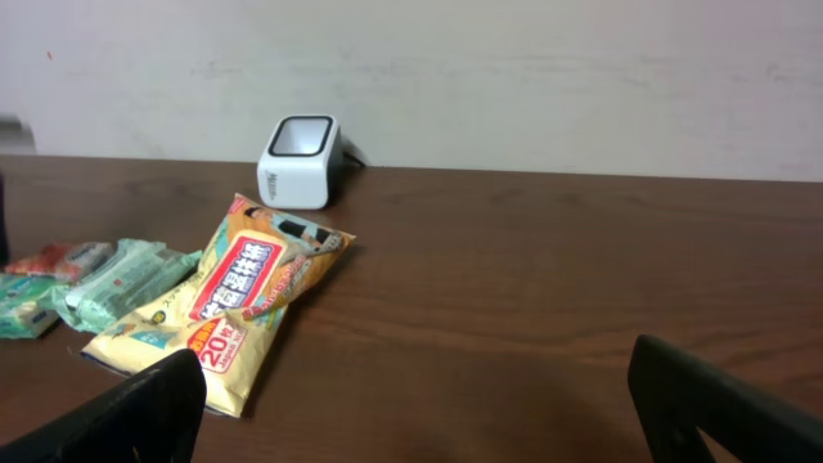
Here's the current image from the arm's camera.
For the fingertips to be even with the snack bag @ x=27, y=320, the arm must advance 7.7 inches.
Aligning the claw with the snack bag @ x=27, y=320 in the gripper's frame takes 12.0 inches to the left and 5.2 inches down.
